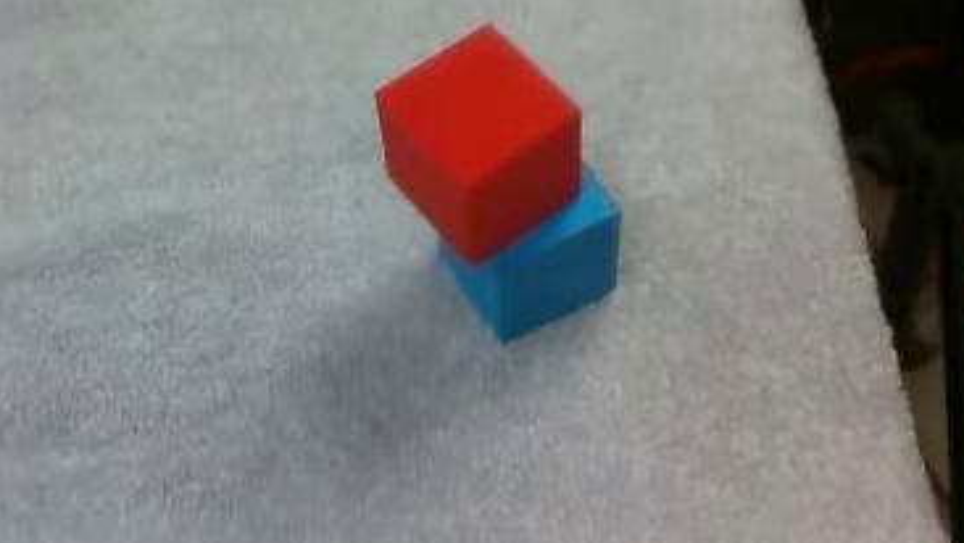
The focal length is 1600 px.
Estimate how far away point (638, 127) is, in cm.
48.2
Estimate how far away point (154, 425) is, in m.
0.430
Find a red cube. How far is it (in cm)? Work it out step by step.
Pixel: (480, 130)
Opposite edges: (430, 59), (536, 222)
Size in the image = sqrt((536 - 430)^2 + (222 - 59)^2) = 194 px
True size ≈ 5.0 cm
Depth = focal length * true size / size in the image = 1600 * 5.0 / 194 = 41.2 cm
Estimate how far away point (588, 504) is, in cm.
40.7
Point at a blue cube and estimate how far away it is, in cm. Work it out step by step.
Pixel: (557, 270)
Opposite edges: (470, 298), (621, 217)
Size in the image = sqrt((621 - 470)^2 + (298 - 217)^2) = 171 px
True size ≈ 4.8 cm
Depth = focal length * true size / size in the image = 1600 * 4.8 / 171 = 44.9 cm
